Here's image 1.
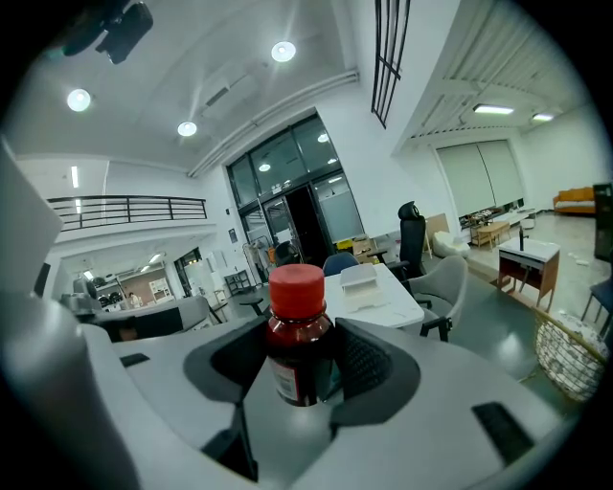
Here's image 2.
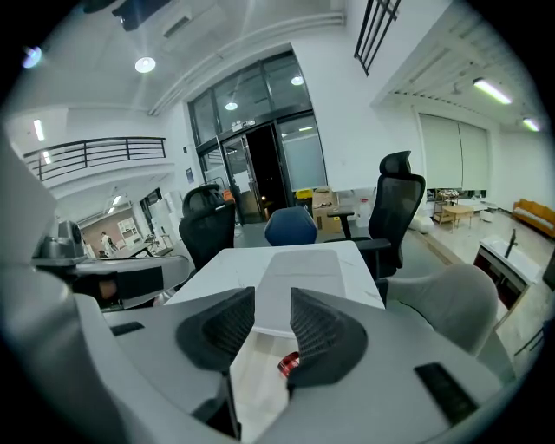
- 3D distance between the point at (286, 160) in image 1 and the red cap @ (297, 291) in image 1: 4.55 m
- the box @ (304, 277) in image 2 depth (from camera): 0.29 m
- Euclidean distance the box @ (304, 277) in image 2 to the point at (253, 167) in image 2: 3.35 m
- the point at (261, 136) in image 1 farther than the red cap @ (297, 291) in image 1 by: 3.53 m
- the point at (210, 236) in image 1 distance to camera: 4.65 m
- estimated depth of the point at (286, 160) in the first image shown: 3.84 m
